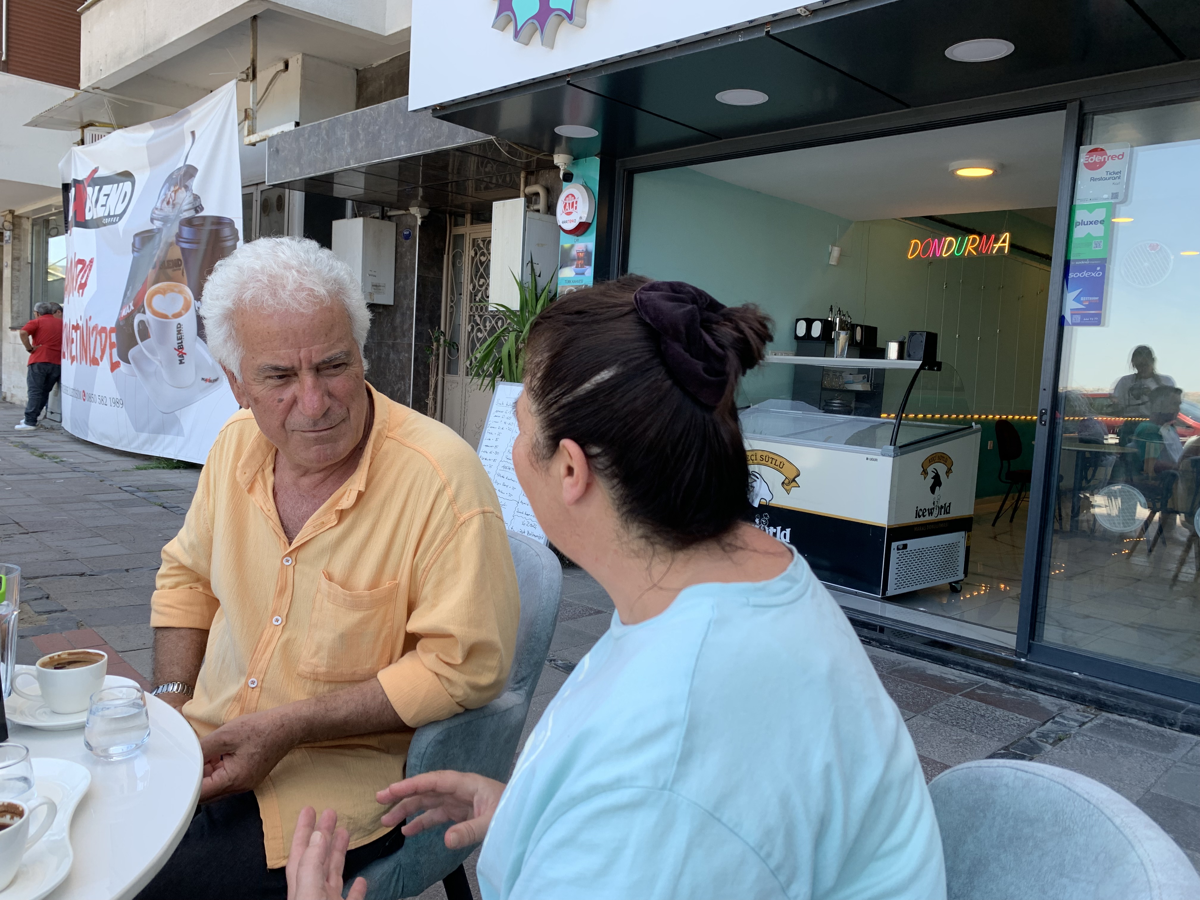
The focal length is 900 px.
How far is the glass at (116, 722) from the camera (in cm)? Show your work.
Opposite edges: (118, 686), (117, 758)
Physical size ≈ 8.3 cm
Size in pixels = sqrt((118 - 117)^2 + (758 - 686)^2) = 72 px
Depth = focal length * physical size / size in pixels = 900 * 8.3 / 72 = 103.8 cm
